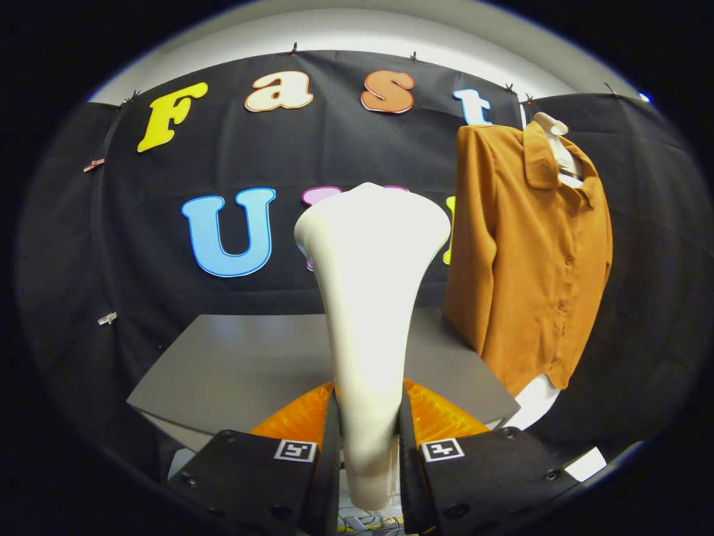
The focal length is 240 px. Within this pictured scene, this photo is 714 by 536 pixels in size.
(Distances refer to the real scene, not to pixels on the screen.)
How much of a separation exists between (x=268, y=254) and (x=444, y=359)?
652 mm

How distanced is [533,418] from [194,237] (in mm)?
1210

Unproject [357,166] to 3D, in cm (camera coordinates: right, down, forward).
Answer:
(-0.3, -39.5, 76.0)

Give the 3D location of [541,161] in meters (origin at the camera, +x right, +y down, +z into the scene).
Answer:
(0.284, -0.199, 0.264)

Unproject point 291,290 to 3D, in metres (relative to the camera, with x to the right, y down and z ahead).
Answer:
(-0.231, 0.089, 0.828)

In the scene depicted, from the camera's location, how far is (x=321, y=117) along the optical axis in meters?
0.674

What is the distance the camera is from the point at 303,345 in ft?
1.222

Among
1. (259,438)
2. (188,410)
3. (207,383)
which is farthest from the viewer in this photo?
(207,383)

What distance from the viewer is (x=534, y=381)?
1.190 ft

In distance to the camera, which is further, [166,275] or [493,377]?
[166,275]

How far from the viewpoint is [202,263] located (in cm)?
72.1

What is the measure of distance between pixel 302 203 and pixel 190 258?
451mm

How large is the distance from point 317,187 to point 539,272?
0.685m

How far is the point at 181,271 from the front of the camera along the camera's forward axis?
705mm

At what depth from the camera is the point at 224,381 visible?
0.900 feet

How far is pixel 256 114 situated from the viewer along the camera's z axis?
0.611m

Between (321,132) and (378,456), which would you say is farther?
(321,132)

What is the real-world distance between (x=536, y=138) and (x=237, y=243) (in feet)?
2.783

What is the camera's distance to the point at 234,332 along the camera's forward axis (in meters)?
0.405

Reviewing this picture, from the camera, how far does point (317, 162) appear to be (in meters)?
0.725

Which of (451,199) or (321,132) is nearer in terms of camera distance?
(321,132)

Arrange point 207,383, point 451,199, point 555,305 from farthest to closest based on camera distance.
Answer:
point 451,199 → point 555,305 → point 207,383

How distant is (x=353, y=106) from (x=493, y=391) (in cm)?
97.4
